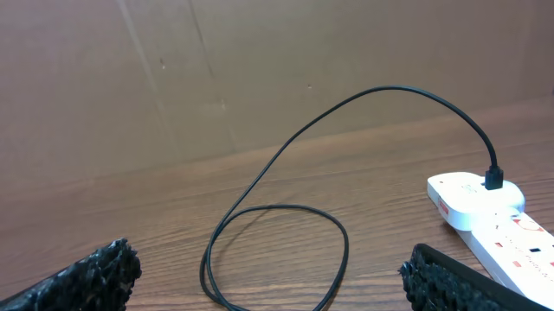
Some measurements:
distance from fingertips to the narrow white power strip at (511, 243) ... 27.5 centimetres.
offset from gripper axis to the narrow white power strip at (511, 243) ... 21.7 centimetres to the right; 11.0 centimetres down.
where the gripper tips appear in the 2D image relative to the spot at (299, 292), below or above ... Above.
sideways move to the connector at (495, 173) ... 21.1 centimetres to the right.
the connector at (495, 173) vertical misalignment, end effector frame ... 5.6 centimetres down.
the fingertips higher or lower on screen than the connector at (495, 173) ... Lower.
